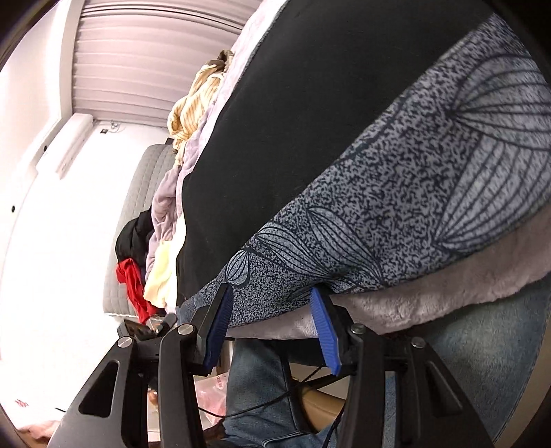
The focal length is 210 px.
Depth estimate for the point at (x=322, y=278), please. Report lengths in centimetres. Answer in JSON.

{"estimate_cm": 9.6}

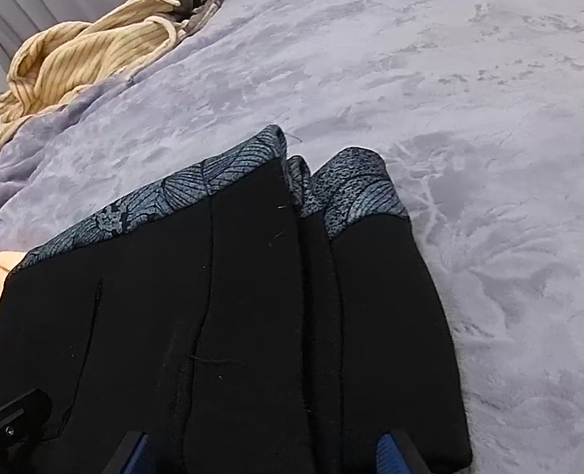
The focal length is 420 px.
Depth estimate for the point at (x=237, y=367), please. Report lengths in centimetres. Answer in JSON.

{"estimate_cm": 14.0}

